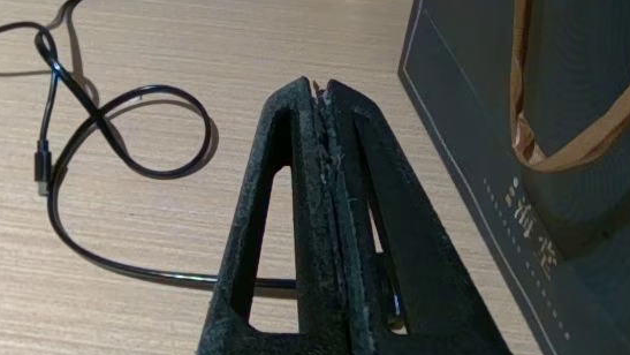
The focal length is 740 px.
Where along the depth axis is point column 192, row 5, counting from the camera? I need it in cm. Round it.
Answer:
50
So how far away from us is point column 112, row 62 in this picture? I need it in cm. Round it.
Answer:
45
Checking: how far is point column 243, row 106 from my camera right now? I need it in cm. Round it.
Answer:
43
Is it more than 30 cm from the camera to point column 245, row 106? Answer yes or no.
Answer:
yes
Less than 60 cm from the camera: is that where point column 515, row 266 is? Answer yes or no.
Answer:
yes
